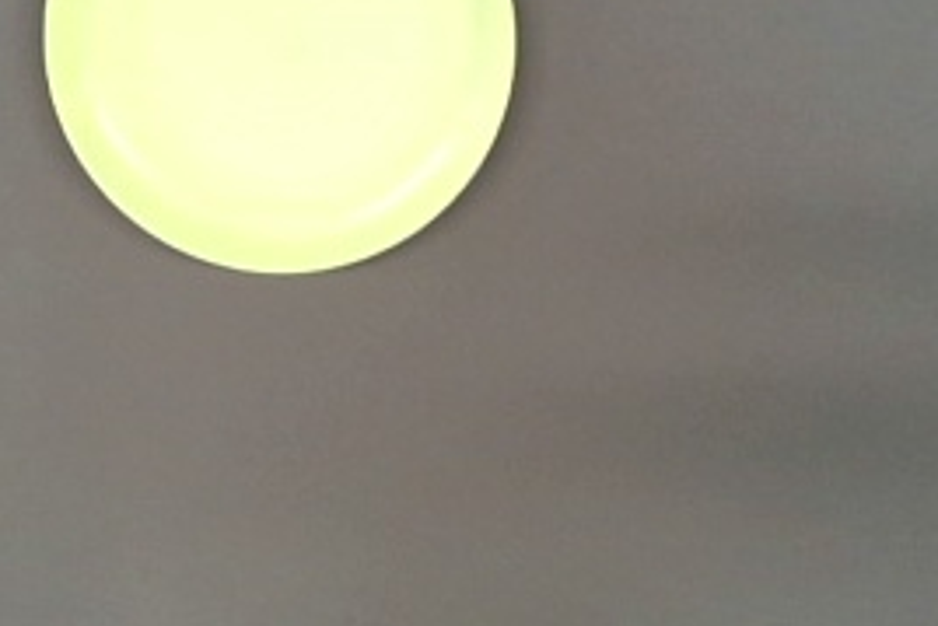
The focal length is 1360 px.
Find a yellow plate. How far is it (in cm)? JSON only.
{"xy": [278, 29], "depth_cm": 54.6}
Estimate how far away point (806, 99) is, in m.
0.55
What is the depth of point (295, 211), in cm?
56.1
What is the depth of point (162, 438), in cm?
59.1
